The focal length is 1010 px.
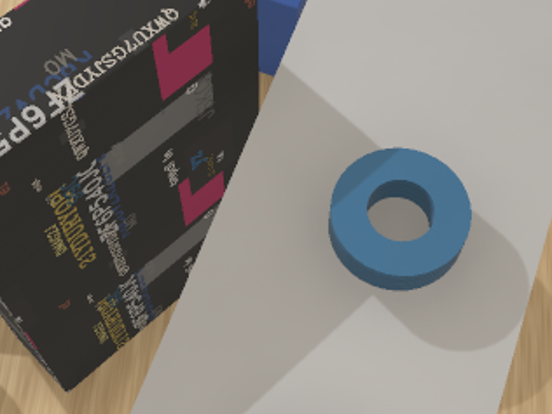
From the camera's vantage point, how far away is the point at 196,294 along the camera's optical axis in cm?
47.4

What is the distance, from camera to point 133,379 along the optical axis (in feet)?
2.261

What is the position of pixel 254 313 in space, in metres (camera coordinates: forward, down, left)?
(0.470, 0.049, 0.010)

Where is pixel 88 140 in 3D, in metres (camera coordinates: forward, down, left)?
(0.473, -0.030, 0.086)

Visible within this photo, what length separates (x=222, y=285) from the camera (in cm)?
47.6

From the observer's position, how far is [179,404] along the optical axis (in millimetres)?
451

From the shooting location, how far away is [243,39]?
1.687 feet

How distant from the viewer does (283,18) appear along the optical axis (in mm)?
721

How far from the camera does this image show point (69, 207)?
0.504m

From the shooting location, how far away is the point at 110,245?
0.570 metres
